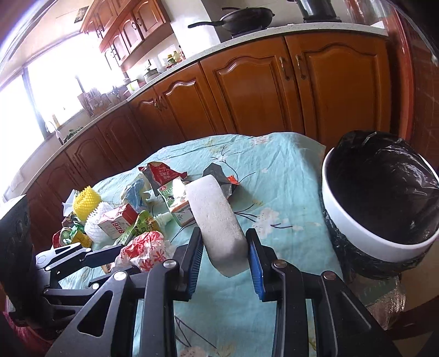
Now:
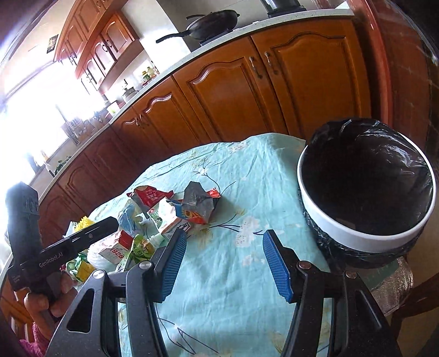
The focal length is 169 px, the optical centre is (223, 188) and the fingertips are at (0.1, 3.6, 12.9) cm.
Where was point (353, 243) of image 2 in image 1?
[369, 247]
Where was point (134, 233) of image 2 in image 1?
[139, 209]
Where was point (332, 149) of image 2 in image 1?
[354, 157]
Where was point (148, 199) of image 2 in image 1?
[161, 176]
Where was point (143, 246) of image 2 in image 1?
[149, 223]
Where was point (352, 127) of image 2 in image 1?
[375, 140]
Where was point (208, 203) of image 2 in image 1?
[225, 189]
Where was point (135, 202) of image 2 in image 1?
[147, 177]
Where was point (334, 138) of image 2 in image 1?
[357, 147]
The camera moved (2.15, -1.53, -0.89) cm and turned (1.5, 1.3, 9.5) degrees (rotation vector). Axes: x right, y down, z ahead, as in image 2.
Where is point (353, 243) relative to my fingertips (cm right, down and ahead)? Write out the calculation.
In image 1: (369, 247)
Lens distortion: too large to triangulate
Estimated depth ≈ 11.6 cm
Right of the camera ≈ 12.1 cm
Down from the camera ≈ 5.1 cm
Offset = (right, down, depth) - fingertips = (12.1, 5.1, 11.6) - (0.1, 3.6, 12.9) = (12.0, 1.5, -1.3) cm
Between the fingers? no
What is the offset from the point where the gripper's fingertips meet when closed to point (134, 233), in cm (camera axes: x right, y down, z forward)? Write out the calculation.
In image 1: (139, 209)
Lens distortion: too large to triangulate
Estimated depth ≈ 28.4 cm
Right of the camera ≈ -17.0 cm
Down from the camera ≈ 8.6 cm
Offset = (right, down, depth) - fingertips = (-17.0, 8.6, 28.4) - (0.1, 3.6, 12.9) = (-17.1, 5.0, 15.5) cm
Between the fingers? no
